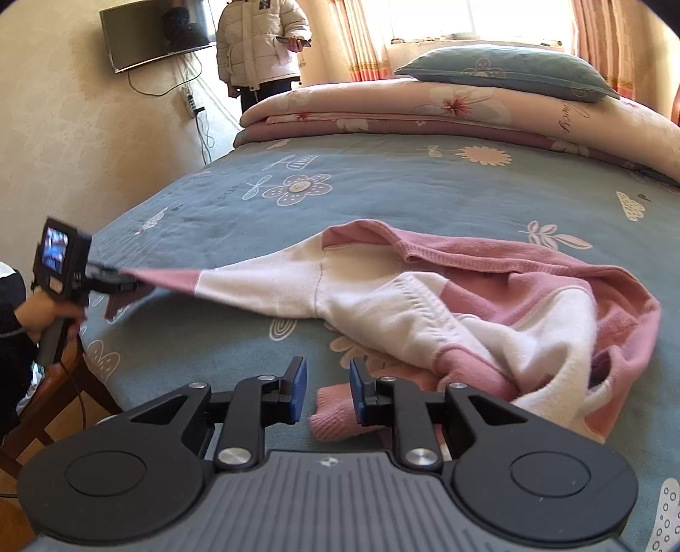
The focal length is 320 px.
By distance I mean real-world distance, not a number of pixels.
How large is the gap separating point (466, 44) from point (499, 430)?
8.592 ft

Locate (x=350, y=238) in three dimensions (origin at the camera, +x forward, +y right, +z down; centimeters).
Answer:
(44.5, 2.9, -7.6)

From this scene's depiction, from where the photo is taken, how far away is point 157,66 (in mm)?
1260

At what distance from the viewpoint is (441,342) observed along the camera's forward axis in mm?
204

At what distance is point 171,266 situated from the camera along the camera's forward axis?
564mm

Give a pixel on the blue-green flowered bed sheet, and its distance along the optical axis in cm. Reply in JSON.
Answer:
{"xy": [382, 187], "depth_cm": 62.4}

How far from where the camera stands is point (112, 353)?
1.354 feet

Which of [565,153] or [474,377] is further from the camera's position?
[565,153]

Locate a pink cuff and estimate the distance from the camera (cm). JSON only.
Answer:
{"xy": [335, 414], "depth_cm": 24.7}

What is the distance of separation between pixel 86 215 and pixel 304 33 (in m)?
1.422

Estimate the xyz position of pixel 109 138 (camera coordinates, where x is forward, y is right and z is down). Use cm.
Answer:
(122.2, -116.6, -81.3)

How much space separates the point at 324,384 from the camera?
12.12 inches

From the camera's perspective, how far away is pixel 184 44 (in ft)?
4.124

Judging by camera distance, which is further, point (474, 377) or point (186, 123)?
point (186, 123)

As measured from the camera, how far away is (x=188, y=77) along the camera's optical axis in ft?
4.733

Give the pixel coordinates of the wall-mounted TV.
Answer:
(157, 33)

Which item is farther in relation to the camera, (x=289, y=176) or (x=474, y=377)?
(x=289, y=176)

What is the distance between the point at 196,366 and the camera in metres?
0.360

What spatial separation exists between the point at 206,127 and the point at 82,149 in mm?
798

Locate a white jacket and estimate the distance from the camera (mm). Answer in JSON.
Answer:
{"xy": [259, 38], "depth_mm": 1161}

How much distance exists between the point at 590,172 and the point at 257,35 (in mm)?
1532
